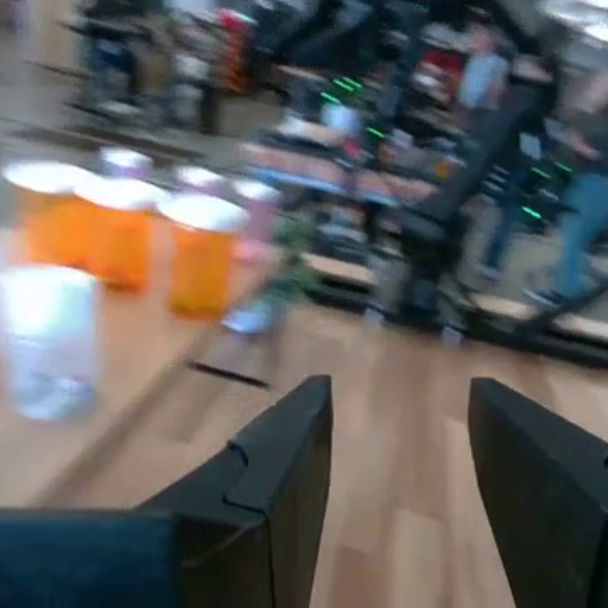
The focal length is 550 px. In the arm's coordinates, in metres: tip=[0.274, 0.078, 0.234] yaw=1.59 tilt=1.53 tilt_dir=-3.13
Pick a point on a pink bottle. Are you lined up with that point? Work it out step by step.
Pink bottle: at (260, 200)
Spot straight below the gripper: below the picture
Gap right in the picture ~ -0.084 m
Gap up in the picture ~ 0.348 m
Picture right, in the arm's axes = (cos(yaw), sin(yaw)) = (cos(1.59), sin(1.59)) = (-0.019, 1.000)
Picture up, in the arm's axes = (-sin(yaw), cos(yaw)) = (-1.000, -0.019)
Move = gap right * picture right + gap up * picture up = -0.084 * (-0.019, 1.000) + 0.348 * (-1.000, -0.019) = (-0.346, -0.091) m
Goal = tip + move = (0.274, 0.078) + (-0.346, -0.091) = (-0.072, -0.013) m
Distance to move = sqrt((-0.346)**2 + (-0.091)**2) = 0.358 m
Lined up (within 0.02 m)? 0.358 >= 0.02, so no
